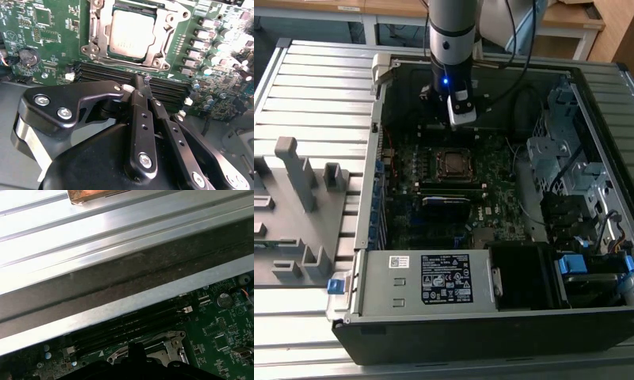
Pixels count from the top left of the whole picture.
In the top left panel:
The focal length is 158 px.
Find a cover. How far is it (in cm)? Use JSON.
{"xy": [160, 37], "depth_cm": 15.5}
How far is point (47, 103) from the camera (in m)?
0.072
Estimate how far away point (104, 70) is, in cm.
18.8
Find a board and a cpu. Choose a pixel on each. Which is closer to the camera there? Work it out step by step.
Board: pixel (51, 43), depth ≈ 17.7 cm
Cpu: pixel (131, 33), depth ≈ 15.4 cm
Comparison: 15.4 < 17.7
Closer: cpu
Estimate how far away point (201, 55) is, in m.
0.167
